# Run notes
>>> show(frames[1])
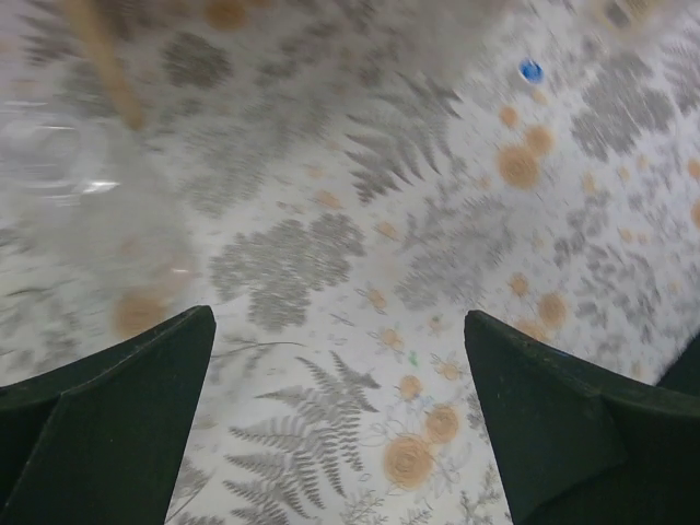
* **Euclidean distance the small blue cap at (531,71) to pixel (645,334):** 0.280 m
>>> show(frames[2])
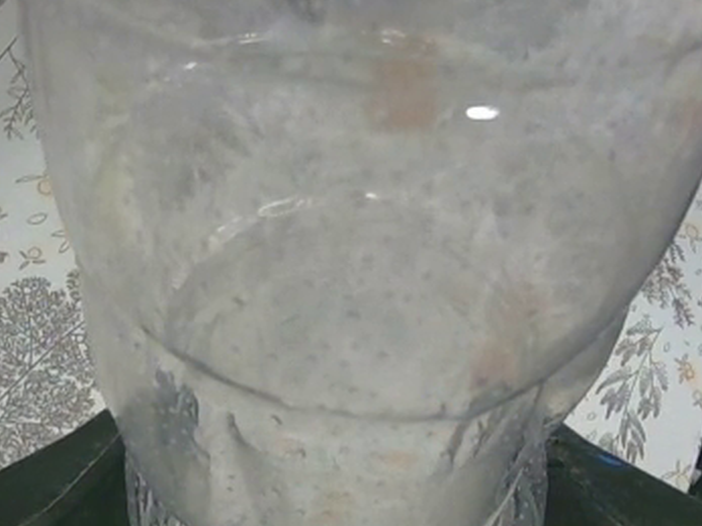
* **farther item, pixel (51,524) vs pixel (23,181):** Pixel (23,181)
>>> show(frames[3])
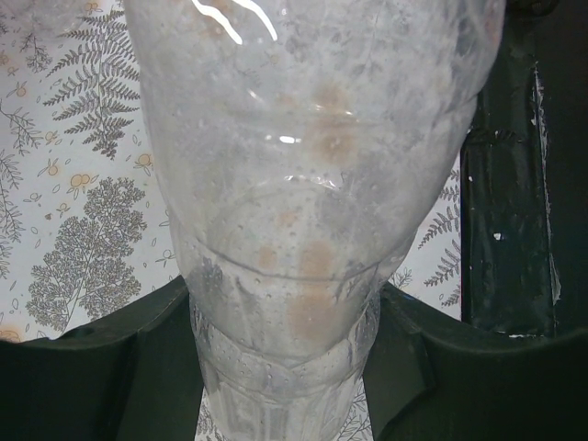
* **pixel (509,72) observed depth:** 0.328 m
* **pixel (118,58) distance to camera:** 0.335 m
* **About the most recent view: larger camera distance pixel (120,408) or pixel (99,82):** Pixel (99,82)
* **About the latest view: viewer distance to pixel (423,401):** 0.069 m
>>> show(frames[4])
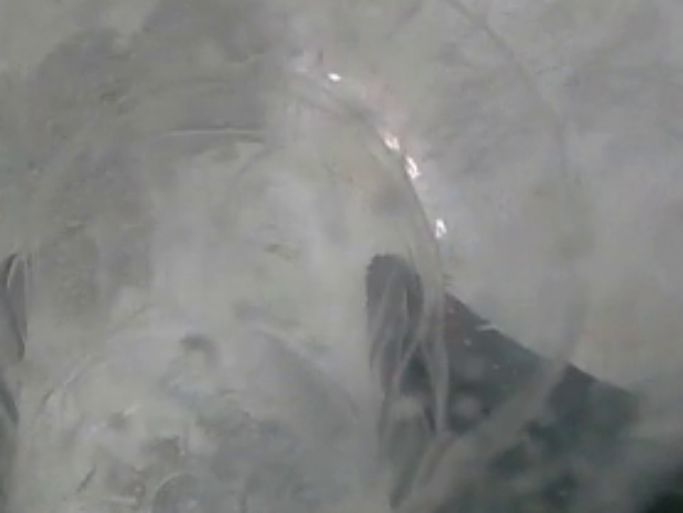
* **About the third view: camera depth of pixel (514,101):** 0.320 m
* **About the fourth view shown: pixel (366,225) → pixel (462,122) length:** 0.041 m
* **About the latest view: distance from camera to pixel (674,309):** 0.268 m
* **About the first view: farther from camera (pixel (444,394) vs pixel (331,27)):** Pixel (331,27)
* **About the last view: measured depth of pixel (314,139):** 0.282 m
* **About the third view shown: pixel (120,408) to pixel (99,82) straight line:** 0.343 m
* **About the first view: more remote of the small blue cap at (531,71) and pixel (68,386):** The small blue cap at (531,71)
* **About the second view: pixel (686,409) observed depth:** 0.423 m
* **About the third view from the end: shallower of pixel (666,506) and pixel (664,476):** Pixel (666,506)
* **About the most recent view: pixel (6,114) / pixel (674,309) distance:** 0.199 m
